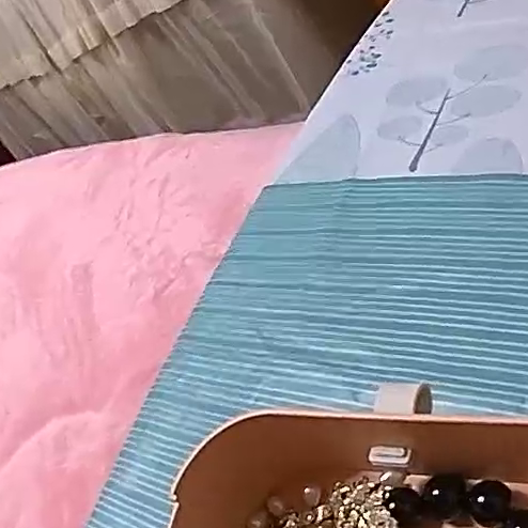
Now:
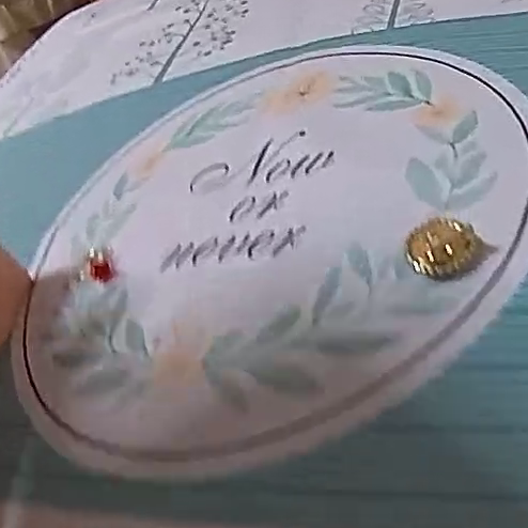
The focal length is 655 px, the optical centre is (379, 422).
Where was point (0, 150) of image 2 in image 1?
[419, 195]
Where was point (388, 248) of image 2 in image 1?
out of view
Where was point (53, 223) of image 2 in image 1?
out of view
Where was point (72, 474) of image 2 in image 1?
out of view
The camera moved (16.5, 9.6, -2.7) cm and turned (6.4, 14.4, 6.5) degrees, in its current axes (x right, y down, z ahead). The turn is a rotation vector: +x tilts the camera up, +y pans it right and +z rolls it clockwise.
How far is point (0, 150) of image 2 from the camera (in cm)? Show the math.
In image 1: (419, 195)
Lens distortion: too large to triangulate
Estimated depth ≈ 32.6 cm
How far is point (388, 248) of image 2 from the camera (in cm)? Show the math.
In image 1: out of view, so can't triangulate
Estimated depth ≈ 18.4 cm
